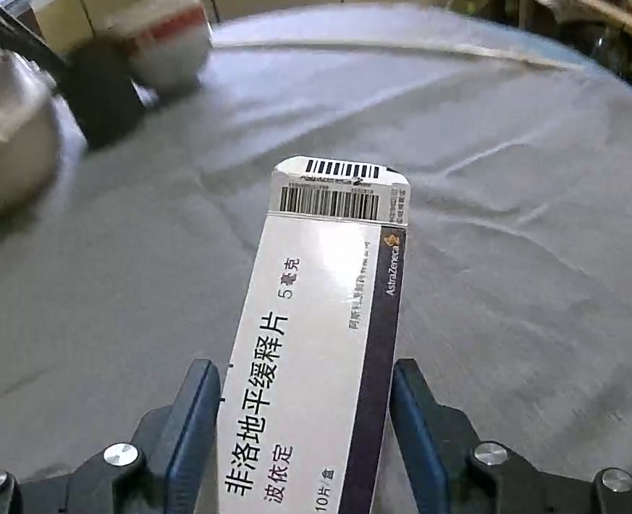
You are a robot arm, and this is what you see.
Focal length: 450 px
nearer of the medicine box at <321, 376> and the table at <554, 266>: The medicine box.
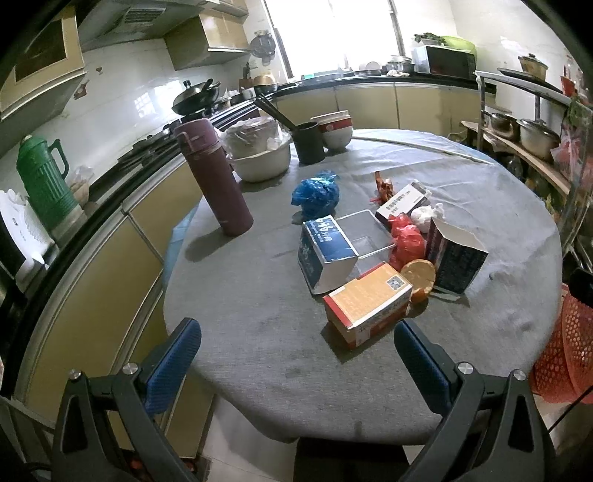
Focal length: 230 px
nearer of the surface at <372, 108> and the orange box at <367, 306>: The orange box at <367, 306>.
